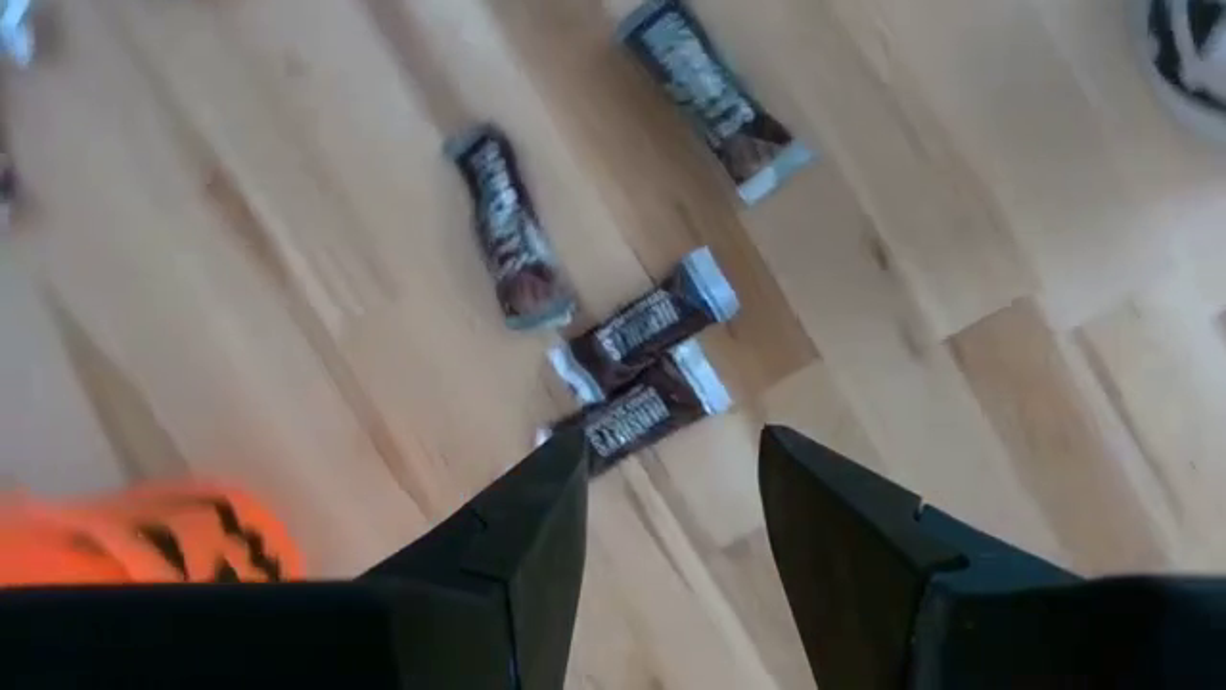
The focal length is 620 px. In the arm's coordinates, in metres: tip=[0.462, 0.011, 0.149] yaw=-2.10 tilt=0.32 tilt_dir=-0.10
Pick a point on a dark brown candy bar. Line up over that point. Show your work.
Dark brown candy bar: pixel (692, 303)
Going straight down, the gripper lands at: (698, 367)
Error right in the picture: about -0.002 m
Error up in the picture: about 0.025 m
Picture right, in the arm's axes = (cos(yaw), sin(yaw)) = (cos(-2.10), sin(-2.10)) = (-0.505, -0.863)
Picture up, in the arm's axes = (-sin(yaw), cos(yaw)) = (0.863, -0.505)
Move = error right * picture right + error up * picture up = -0.002 * (-0.505, -0.863) + 0.025 * (0.863, -0.505) = (0.023, -0.011) m
Goal = tip + move = (0.462, 0.011) + (0.023, -0.011) = (0.485, 0.000) m
Distance to move = sqrt(0.023^2 + (-0.011)^2) = 0.025 m
Lined up before moving (within 0.02 m)? 0.025 >= 0.02, so no
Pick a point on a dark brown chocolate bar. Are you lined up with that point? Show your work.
Dark brown chocolate bar: pixel (529, 280)
Going straight down, the gripper lands at: (698, 367)
Error right in the picture: about -0.068 m
Error up in the picture: about 0.035 m
Picture right, in the arm's axes = (cos(yaw), sin(yaw)) = (cos(-2.10), sin(-2.10)) = (-0.505, -0.863)
Picture up, in the arm's axes = (-sin(yaw), cos(yaw)) = (0.863, -0.505)
Move = error right * picture right + error up * picture up = -0.068 * (-0.505, -0.863) + 0.035 * (0.863, -0.505) = (0.065, 0.041) m
Goal = tip + move = (0.462, 0.011) + (0.065, 0.041) = (0.527, 0.052) m
Distance to move = sqrt(0.065^2 + 0.041^2) = 0.077 m
Lined up (within 0.02 m)? 0.077 >= 0.02, so no
